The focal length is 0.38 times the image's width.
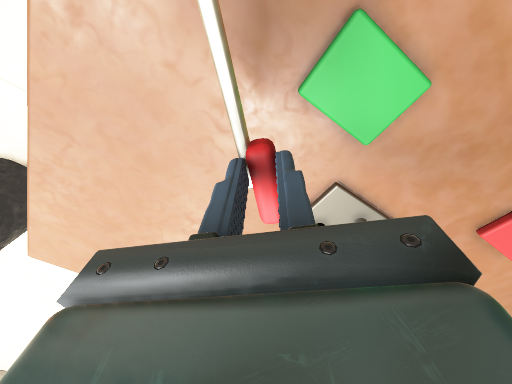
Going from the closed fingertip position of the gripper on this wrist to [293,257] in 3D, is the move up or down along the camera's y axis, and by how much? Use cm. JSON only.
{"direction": "down", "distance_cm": 3.6}

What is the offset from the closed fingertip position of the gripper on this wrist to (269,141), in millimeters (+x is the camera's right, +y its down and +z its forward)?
(5, -17, -4)

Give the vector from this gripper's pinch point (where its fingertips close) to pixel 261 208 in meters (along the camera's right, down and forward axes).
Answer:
(0.000, 0.031, 0.019)

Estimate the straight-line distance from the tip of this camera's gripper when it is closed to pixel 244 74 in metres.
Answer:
0.180

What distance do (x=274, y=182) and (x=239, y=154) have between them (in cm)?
3.3

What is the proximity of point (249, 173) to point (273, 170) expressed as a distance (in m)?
0.019

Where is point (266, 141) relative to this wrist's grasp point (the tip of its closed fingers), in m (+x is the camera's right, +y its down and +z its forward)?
(0.003, -0.017, -0.005)

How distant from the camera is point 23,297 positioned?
7.866 ft

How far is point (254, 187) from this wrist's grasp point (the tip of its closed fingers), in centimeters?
1.8

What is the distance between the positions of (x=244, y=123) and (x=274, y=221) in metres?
0.083

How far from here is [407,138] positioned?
310 millimetres

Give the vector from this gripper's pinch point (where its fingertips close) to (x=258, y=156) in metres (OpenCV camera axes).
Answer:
(-0.003, -0.006, -0.008)

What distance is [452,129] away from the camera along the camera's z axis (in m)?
0.299

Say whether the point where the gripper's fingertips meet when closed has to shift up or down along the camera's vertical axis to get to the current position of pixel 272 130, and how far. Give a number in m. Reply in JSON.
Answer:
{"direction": "up", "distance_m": 0.073}

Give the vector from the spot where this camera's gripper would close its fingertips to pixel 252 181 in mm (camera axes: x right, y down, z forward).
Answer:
(-7, 10, 7)

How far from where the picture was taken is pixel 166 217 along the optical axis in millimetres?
429

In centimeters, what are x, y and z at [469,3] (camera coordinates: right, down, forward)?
(22.5, -19.8, 22.3)

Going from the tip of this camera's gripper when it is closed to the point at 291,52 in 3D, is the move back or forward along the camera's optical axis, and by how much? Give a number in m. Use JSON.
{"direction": "forward", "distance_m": 0.104}

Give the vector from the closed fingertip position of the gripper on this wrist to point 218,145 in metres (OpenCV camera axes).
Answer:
(-0.063, -0.055, 0.179)

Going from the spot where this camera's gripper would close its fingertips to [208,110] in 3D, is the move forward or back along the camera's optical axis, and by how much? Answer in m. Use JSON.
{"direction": "forward", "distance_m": 0.149}
